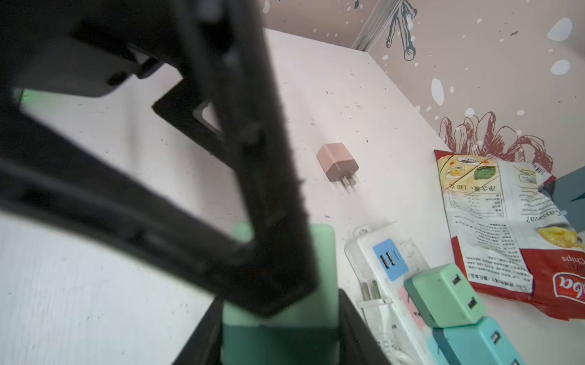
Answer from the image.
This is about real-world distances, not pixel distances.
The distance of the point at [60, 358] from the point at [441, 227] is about 44 cm.
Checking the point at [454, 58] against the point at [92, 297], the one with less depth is the point at [92, 297].
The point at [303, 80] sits 44 cm from the camera.
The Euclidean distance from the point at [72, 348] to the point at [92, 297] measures 3 cm.
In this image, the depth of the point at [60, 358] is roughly 14 cm.
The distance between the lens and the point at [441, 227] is 37 cm.
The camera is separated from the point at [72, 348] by 14 cm.
